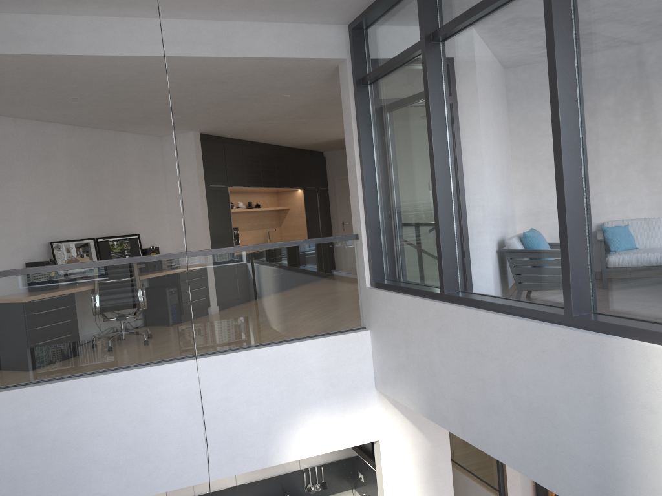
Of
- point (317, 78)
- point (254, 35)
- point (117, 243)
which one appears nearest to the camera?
point (254, 35)

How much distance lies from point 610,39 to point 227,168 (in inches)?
276

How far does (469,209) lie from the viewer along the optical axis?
3.95 metres

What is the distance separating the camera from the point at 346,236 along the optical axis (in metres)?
5.32

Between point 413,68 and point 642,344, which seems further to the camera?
point 413,68

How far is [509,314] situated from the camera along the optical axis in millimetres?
3454

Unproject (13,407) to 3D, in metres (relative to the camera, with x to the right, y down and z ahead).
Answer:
(-2.39, 1.20, 4.31)

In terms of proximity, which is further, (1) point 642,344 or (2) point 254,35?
(2) point 254,35

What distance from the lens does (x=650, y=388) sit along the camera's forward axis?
2513 millimetres

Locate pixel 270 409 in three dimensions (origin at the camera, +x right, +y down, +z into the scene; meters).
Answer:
(-0.53, 1.41, 5.02)

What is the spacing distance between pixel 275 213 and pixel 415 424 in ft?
22.2

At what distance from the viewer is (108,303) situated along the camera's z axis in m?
4.63

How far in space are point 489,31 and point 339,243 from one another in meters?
2.37

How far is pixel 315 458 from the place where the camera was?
739cm

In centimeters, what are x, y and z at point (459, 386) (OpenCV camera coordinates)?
(89, 96, 398)

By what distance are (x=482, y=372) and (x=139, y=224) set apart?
582 centimetres

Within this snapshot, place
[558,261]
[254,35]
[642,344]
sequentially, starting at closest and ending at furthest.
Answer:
[642,344]
[558,261]
[254,35]

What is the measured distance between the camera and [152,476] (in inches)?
184

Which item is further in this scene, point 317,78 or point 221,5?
point 317,78

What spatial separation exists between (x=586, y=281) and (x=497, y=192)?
2.89ft

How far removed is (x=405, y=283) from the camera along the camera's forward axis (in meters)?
4.88

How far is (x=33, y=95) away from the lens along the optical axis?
553 cm

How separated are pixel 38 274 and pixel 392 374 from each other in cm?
299
